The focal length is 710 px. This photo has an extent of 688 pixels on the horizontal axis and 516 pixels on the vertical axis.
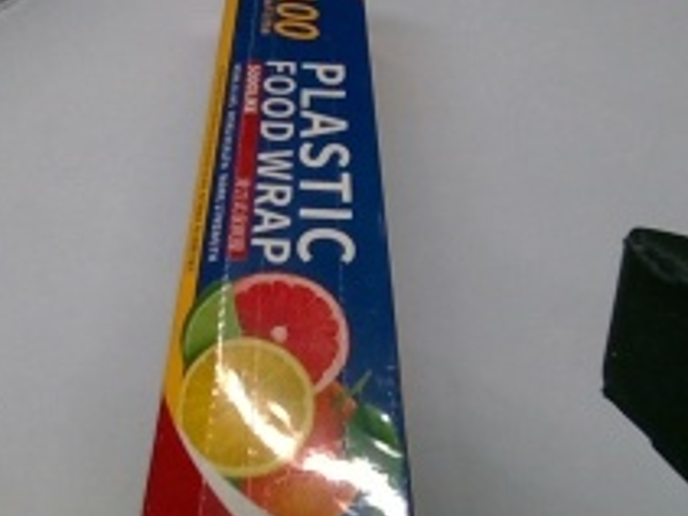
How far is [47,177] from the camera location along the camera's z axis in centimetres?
27.0

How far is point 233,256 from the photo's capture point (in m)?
0.174

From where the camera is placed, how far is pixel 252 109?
0.212 m

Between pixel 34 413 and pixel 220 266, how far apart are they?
0.085 m

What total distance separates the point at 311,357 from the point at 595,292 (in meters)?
0.129

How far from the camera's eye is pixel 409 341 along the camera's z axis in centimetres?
23.3

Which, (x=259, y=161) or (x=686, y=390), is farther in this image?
(x=259, y=161)

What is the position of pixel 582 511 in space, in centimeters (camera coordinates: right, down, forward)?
(6.1, 6.6, 20.4)

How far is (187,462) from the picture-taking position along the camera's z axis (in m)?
0.141

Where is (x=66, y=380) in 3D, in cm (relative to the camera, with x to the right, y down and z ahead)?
(-8.7, 3.9, 21.4)

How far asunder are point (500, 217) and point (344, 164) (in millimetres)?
91

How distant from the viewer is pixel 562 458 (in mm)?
213

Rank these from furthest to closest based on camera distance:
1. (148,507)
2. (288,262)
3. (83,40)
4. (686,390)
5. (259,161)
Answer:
(83,40) → (259,161) → (288,262) → (148,507) → (686,390)

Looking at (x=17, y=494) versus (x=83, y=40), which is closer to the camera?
(x=17, y=494)

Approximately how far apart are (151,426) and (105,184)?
0.107 m

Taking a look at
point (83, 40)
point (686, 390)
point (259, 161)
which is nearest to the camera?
point (686, 390)

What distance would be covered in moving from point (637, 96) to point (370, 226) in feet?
0.612

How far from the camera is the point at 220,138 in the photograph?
20.3cm

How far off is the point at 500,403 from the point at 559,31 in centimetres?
20.2

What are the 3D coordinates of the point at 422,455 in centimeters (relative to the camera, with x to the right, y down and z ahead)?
(2.1, 5.5, 21.0)

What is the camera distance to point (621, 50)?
338mm

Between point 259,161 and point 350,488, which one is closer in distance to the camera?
point 350,488

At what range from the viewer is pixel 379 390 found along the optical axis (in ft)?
0.505
